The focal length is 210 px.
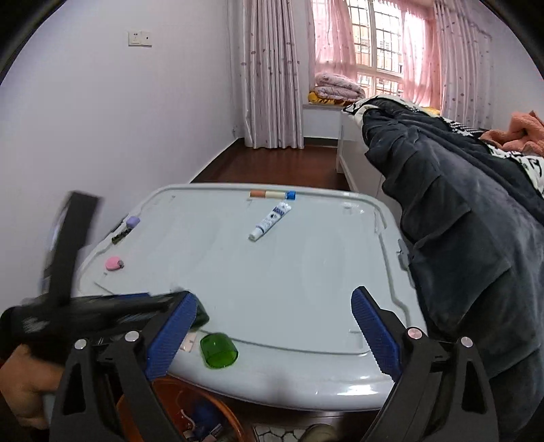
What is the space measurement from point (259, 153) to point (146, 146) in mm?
1271

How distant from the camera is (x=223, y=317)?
0.259 meters

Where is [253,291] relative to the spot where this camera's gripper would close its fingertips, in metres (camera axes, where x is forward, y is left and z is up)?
(0.163, 0.030, -0.044)

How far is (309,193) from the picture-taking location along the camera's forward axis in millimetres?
488

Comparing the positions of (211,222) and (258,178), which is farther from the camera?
(258,178)

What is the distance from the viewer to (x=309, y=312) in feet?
0.863

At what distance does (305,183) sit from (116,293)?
1283 millimetres

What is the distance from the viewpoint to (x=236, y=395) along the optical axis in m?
0.183

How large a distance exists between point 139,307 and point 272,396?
0.547 ft

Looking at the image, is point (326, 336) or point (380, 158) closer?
point (326, 336)

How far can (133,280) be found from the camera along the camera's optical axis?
1.003ft

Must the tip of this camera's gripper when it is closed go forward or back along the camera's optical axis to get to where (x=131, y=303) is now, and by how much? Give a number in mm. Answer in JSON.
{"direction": "back", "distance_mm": 19}

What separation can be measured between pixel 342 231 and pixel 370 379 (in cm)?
27.3

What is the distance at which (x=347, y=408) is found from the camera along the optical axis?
16.0 centimetres

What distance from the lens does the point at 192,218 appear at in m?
0.441

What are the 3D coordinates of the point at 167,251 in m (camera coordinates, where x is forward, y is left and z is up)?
(0.362, 0.204, -0.030)

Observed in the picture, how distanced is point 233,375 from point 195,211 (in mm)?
367

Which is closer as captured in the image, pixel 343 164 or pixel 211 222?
pixel 211 222

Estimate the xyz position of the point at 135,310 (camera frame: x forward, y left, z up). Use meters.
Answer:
(0.111, 0.093, -0.050)

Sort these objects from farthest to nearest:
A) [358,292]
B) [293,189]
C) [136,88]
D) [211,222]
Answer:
[136,88] → [293,189] → [211,222] → [358,292]

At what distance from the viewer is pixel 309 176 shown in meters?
1.454

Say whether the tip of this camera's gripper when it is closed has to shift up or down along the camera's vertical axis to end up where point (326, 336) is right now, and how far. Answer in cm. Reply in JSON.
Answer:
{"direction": "down", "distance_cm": 8.8}

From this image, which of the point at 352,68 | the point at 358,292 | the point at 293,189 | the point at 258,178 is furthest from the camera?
the point at 352,68

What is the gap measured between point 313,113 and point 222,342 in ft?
6.784

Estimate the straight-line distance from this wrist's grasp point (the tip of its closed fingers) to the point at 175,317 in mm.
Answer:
66

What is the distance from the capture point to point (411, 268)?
0.285m

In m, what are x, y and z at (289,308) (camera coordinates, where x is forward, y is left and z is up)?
(0.269, -0.020, -0.098)
